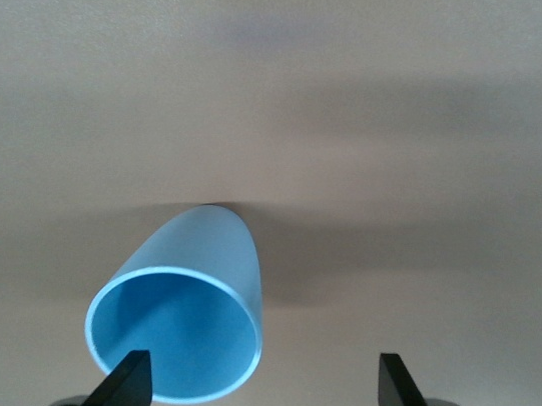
Input: Do you know how far the fingertips are from the light-blue cup, in cm? Number only.
Output: 10.0
